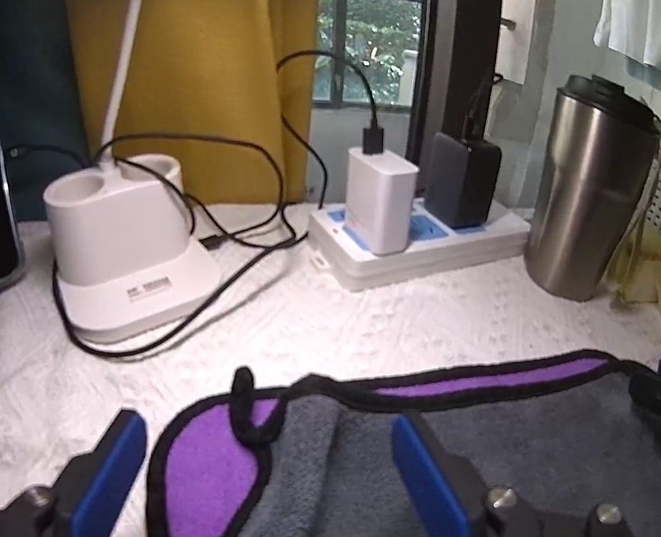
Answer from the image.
Which sits in front relative to the camera, the surface at (197, 513) or the surface at (353, 4)?
=> surface at (197, 513)
How far do you reckon the surface at (87, 258) is from the surface at (500, 459) in cm?
=> 25.3
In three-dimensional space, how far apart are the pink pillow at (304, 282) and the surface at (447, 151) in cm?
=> Not in frame.
